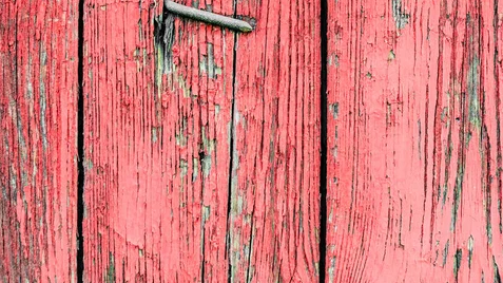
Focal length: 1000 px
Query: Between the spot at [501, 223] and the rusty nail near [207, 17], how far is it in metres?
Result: 0.186 metres.
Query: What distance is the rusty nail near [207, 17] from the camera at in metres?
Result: 0.523 metres.
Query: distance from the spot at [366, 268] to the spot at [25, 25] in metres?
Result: 0.221 metres.
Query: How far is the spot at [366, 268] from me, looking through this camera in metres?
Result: 0.528 metres.
